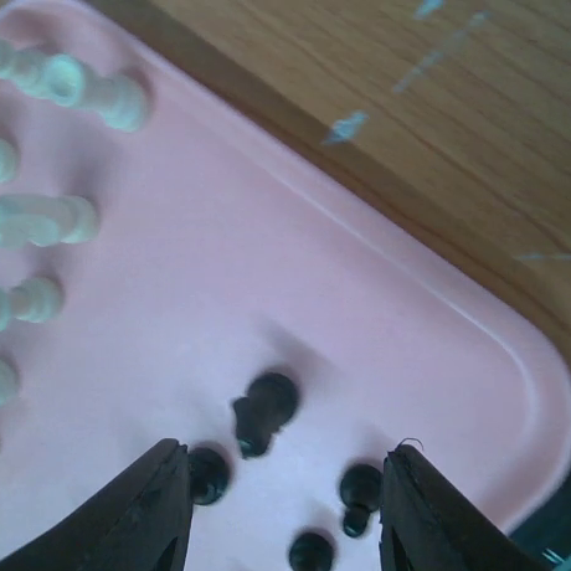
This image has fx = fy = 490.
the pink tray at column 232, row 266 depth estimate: 156 mm
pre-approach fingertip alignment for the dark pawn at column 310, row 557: 7 mm right, then 74 mm down
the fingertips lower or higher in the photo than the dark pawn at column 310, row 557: higher
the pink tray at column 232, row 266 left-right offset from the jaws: 19 mm left
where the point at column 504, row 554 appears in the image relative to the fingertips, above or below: below
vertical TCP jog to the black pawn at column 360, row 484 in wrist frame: 46 mm down
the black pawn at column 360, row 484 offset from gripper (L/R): 22 mm right
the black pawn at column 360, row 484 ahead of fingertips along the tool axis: 39 mm
